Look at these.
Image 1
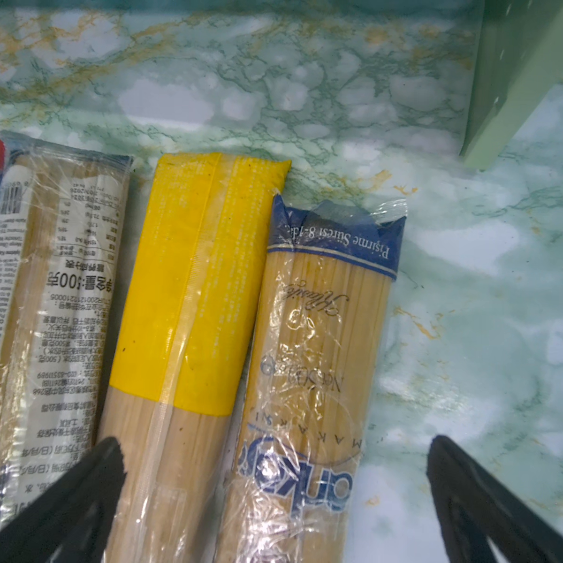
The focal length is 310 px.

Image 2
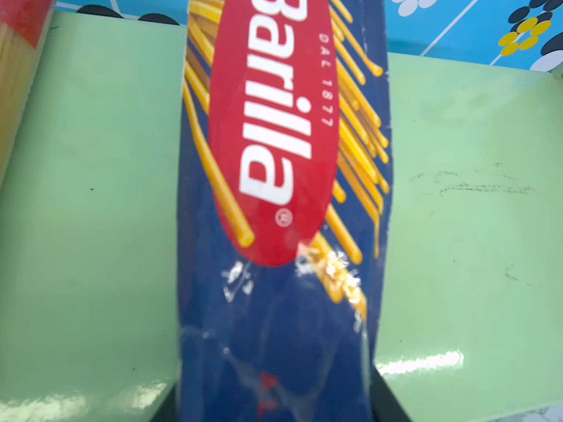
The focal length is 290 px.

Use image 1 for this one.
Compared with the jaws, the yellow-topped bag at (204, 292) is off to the left.
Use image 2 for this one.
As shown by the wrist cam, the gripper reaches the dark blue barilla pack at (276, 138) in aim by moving up.
